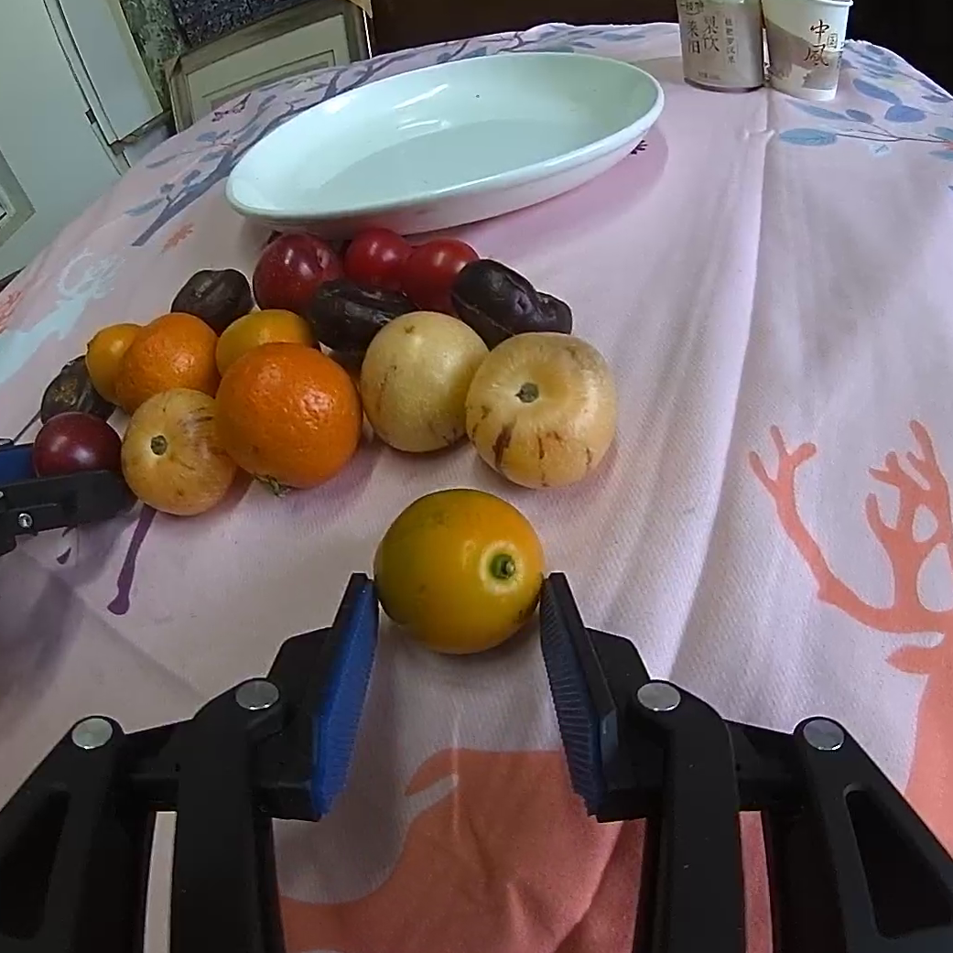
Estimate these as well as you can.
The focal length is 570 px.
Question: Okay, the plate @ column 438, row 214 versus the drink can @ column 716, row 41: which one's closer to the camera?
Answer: The plate.

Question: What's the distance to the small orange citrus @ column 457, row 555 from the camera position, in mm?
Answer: 108 mm.

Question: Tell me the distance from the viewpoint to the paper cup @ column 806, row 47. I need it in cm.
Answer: 25.7 cm.

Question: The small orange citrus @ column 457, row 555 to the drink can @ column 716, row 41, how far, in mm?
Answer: 403 mm.

